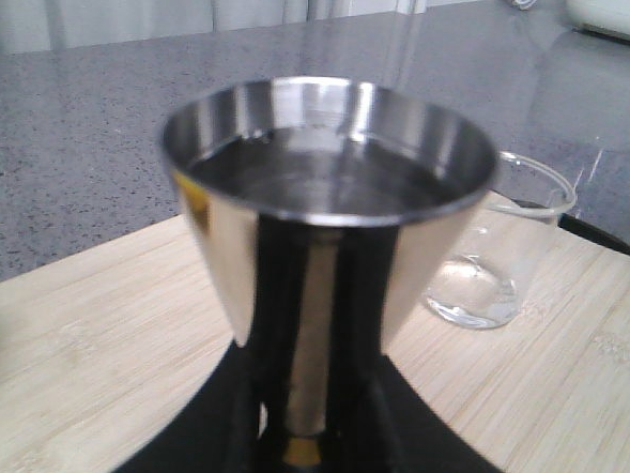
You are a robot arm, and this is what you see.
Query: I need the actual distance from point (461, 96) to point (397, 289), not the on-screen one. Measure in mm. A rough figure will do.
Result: 506
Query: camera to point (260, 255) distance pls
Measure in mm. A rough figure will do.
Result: 63
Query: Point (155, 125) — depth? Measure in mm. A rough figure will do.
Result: 390
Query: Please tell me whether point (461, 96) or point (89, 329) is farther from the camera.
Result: point (461, 96)
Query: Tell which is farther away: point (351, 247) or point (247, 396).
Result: point (247, 396)
